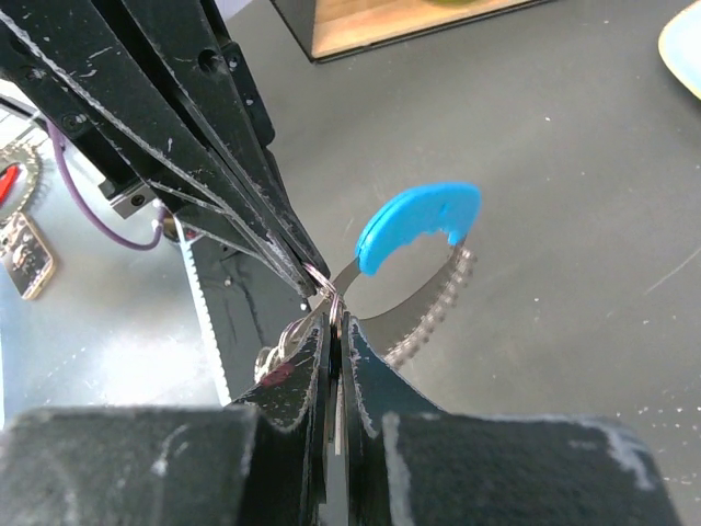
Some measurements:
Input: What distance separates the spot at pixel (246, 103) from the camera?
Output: Roughly 18.0 cm.
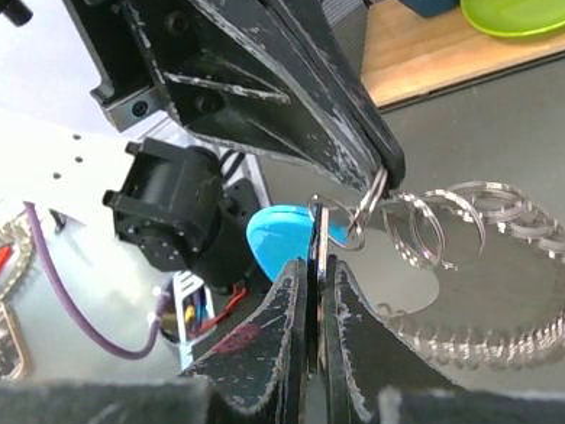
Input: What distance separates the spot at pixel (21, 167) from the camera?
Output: Roughly 42.6 cm.
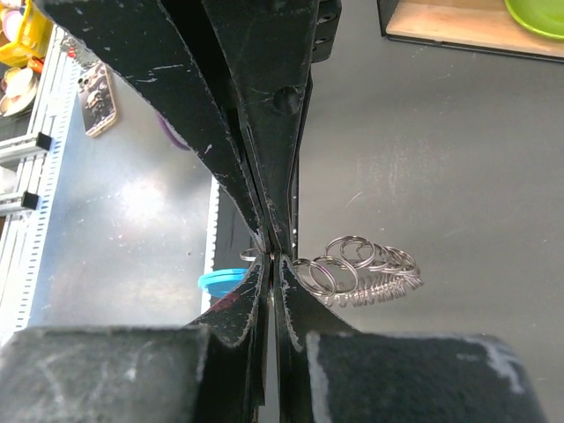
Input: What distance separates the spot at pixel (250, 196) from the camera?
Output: Roughly 11.9 cm.
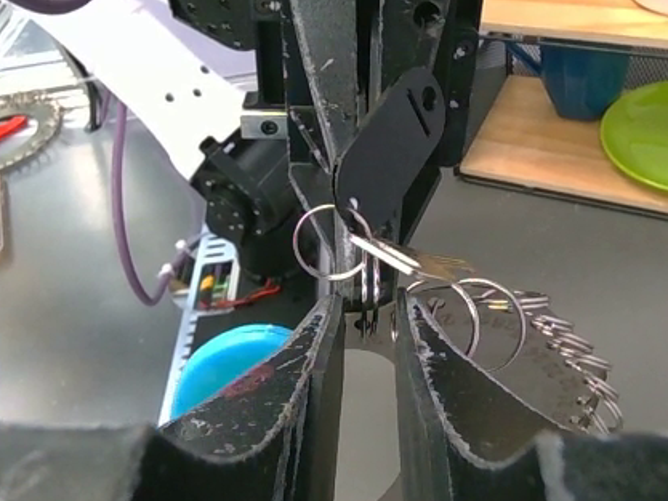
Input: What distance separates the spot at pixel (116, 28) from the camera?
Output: Roughly 43.1 cm.
